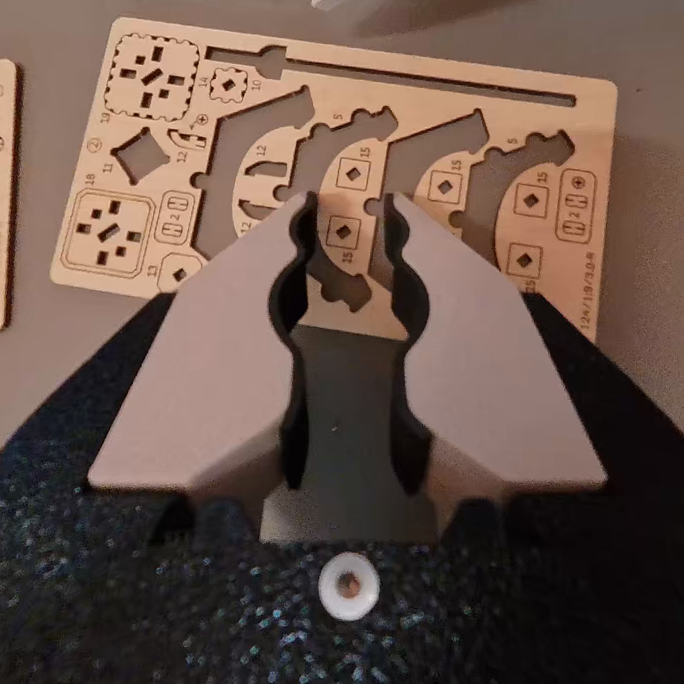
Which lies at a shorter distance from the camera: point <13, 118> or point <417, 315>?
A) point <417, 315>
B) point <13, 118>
A)

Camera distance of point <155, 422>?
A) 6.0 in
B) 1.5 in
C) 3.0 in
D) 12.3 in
C)

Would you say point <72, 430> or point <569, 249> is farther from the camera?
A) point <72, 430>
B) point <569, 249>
B)

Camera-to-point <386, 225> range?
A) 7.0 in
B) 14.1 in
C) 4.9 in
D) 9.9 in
C)

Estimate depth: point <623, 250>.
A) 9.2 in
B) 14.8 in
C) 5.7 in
C)

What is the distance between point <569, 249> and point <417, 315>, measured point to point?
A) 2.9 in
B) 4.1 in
A)

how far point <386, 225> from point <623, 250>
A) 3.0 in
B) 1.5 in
A)

